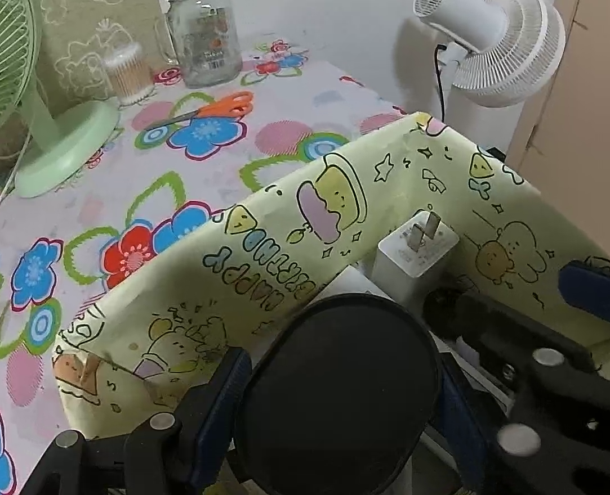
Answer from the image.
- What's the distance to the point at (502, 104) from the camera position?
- 532 mm or so.
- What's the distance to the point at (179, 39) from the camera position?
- 337 mm or so.
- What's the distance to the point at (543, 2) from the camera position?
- 373 mm or so.
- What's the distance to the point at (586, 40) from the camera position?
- 604 mm or so.
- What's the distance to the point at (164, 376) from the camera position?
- 148 mm or so.
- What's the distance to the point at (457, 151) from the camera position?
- 143 mm or so.
